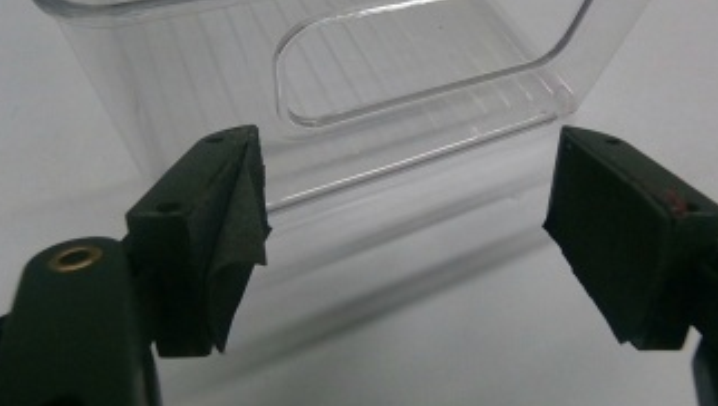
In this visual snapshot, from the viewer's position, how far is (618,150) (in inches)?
3.68

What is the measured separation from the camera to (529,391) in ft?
0.433

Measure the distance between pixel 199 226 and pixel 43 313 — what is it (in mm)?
22

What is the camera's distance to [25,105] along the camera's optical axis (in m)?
0.166

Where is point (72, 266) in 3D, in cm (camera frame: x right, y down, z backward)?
(-4.1, 0.9, -7.2)

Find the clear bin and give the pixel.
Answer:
(360, 47)

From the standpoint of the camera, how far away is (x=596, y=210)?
92mm

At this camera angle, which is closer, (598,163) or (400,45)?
(598,163)

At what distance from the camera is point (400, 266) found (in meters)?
0.147

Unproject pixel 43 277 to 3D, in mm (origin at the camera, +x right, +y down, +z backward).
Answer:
(-43, 10, -69)

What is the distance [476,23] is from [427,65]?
0.039 metres

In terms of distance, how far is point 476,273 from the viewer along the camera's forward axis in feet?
0.486

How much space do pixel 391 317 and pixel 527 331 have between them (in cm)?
4.1

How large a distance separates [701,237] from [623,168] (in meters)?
0.018

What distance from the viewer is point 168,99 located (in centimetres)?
10.1

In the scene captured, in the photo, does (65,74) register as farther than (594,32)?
Yes

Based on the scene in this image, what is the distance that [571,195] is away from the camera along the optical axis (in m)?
0.100

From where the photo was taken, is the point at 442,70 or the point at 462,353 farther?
the point at 442,70
